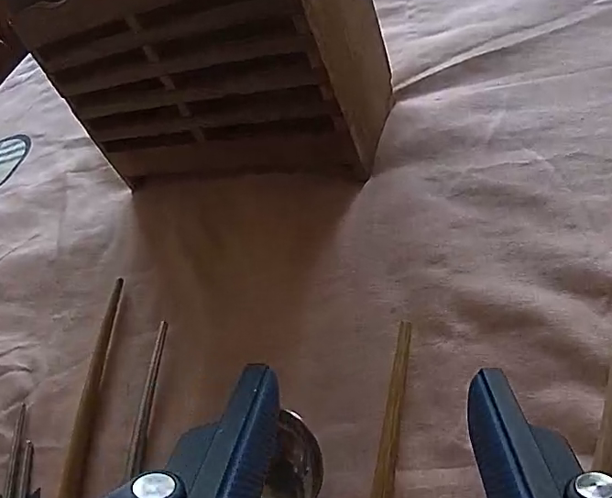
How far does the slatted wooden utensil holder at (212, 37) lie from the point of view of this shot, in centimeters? 20.3 centimeters.
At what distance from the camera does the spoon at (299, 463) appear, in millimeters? Close to 153 millimeters.
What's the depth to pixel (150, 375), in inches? It's roughly 8.1 inches from the lens.
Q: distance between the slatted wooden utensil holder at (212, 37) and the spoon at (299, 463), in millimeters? About 154 millimeters.
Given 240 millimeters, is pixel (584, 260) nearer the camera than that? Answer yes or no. Yes
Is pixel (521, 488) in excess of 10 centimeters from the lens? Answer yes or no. No
